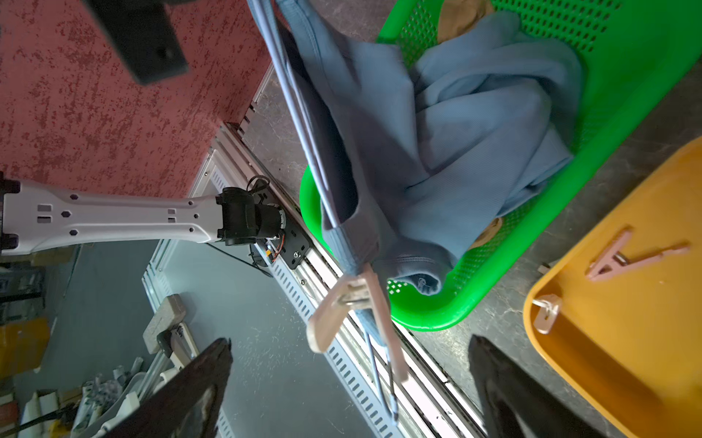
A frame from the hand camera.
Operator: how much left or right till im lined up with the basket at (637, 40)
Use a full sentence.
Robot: Compared with the fingertips, the basket at (637, 40) sits off to the side by 26.1 centimetres right.
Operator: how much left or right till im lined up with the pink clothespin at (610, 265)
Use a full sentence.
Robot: Compared with the fingertips, the pink clothespin at (610, 265) sits off to the side by 27.5 centimetres right.
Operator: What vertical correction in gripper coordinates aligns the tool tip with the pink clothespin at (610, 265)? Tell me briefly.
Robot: Shift 7.2 centimetres down.
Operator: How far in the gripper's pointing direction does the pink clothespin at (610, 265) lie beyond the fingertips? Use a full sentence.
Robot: Along the tool axis, the pink clothespin at (610, 265) sits beyond the tool tip by 14.7 centimetres.
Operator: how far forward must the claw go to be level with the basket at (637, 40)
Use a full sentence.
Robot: The forward distance from the fingertips along the gripper's pointing direction to the basket at (637, 40) is 20.4 centimetres.
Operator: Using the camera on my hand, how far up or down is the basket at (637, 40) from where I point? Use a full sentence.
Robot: The TCP, moving up or down in the tool frame to center on the basket at (637, 40), needs to go 12.0 centimetres up.
